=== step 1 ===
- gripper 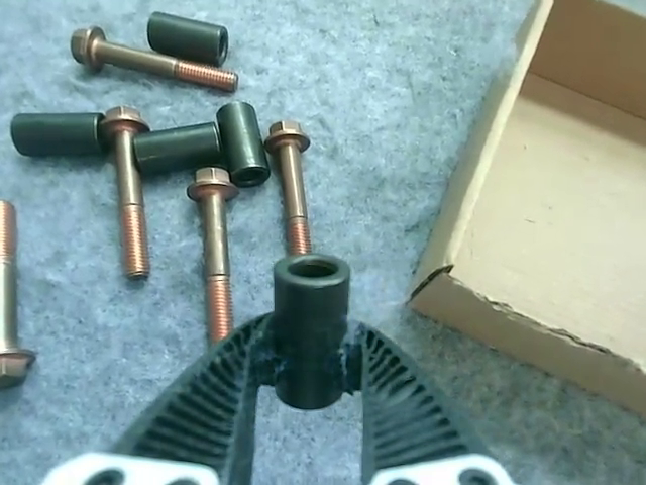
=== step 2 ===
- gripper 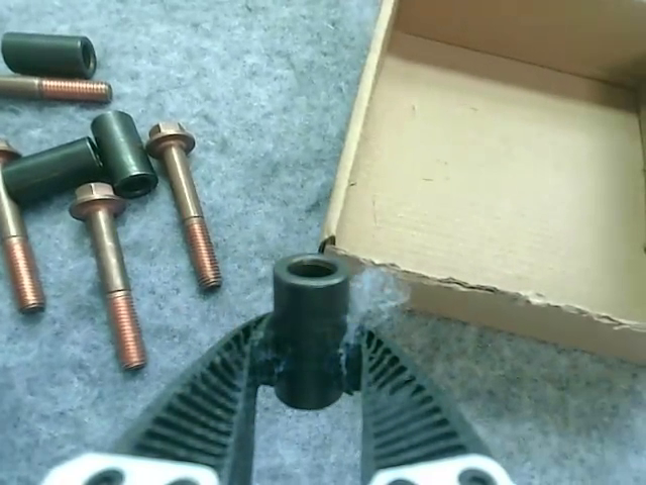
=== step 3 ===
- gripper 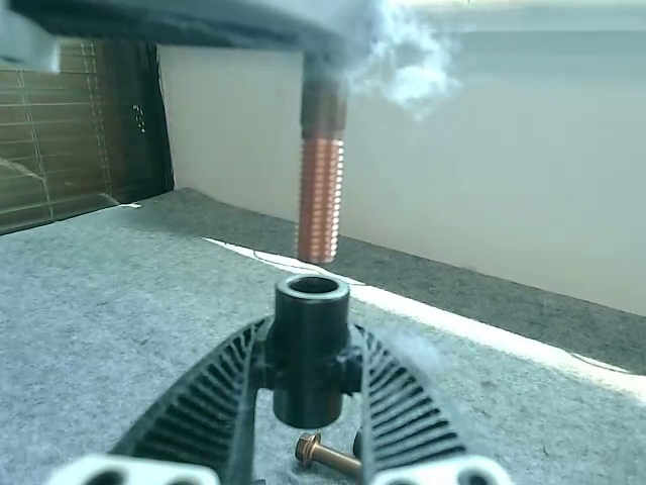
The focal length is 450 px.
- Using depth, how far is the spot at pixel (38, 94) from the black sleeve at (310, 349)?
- 27.2 inches
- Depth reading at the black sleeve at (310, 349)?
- 4.3 inches
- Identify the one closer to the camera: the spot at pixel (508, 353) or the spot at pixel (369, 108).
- the spot at pixel (508, 353)
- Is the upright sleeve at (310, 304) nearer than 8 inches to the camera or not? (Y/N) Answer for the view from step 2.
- Y
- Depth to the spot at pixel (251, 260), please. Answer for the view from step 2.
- 7.5 inches
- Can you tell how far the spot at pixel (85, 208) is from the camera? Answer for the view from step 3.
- 28.3 inches
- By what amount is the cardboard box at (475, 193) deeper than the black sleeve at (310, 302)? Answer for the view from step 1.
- 1.9 inches
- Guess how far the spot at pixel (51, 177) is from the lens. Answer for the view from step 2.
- 7.2 inches
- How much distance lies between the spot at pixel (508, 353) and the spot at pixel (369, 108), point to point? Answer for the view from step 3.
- 12.2 inches
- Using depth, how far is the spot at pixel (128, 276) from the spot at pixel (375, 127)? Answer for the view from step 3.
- 12.7 inches
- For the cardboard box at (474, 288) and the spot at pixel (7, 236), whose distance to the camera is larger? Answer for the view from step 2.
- the spot at pixel (7, 236)
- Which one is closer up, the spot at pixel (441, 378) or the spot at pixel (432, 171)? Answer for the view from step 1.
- the spot at pixel (441, 378)
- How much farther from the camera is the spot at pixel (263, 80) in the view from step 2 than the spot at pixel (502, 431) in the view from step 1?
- 2.0 inches
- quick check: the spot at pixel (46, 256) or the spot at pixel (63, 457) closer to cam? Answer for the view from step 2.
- the spot at pixel (63, 457)
